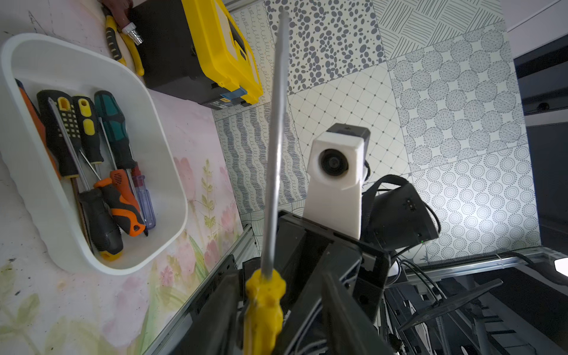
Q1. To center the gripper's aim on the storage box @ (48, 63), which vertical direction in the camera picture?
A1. Up.

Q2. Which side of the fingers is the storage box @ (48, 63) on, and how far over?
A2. 0.259 m to the left.

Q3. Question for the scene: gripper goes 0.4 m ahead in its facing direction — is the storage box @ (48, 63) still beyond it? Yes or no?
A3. No.

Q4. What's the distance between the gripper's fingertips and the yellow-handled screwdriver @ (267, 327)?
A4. 0.016 m.

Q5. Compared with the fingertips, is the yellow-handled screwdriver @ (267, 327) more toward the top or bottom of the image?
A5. Bottom.

